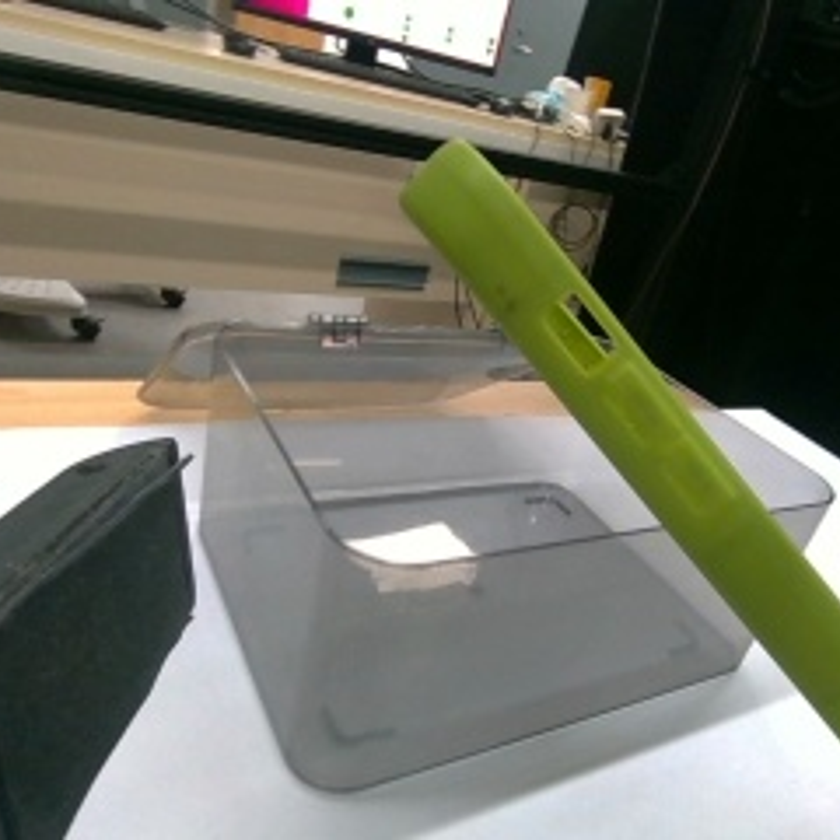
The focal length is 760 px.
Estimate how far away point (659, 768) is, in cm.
29.1
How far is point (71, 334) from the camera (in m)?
1.890
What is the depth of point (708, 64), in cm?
138.5
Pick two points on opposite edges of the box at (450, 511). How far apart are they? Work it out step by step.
Real size ≈ 19.1 cm
Edge pixels: (393, 330), (523, 737)
Apparent size = sqrt((523 - 393)^2 + (737 - 330)^2) = 427 px
